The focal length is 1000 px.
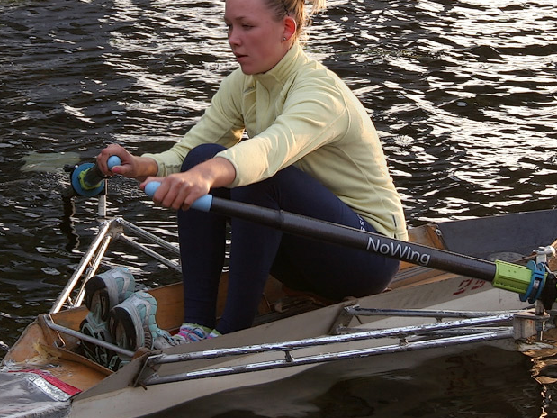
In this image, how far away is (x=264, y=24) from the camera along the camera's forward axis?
158 inches

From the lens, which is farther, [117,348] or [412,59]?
[412,59]

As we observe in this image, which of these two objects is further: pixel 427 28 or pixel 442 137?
pixel 427 28

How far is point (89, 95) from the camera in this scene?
8681 mm

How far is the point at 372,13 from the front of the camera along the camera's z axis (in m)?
11.0

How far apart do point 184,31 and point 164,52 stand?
65 cm

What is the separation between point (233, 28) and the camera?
13.3 ft

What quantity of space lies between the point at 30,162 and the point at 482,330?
413 centimetres

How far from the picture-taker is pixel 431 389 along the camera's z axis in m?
4.63

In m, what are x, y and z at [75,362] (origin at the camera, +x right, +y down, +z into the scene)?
(-0.84, 0.64, 4.21)

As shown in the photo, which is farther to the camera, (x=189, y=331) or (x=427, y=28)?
(x=427, y=28)

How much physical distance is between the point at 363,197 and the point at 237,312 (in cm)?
73

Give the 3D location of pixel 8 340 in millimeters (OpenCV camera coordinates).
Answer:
(-1325, 648, 5021)

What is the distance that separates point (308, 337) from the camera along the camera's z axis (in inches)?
172

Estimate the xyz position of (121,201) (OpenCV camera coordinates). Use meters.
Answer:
(-1.03, -0.05, 6.71)

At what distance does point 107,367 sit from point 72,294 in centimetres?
142

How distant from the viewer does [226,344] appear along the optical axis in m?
4.06

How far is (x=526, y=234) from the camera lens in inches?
204

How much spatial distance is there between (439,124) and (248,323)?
14.2ft

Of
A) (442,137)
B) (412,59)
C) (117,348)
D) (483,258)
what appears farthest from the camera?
(412,59)

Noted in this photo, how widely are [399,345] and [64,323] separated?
144 centimetres

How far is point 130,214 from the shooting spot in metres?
6.53

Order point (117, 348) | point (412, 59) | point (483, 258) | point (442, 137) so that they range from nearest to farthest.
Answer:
point (117, 348) → point (483, 258) → point (442, 137) → point (412, 59)
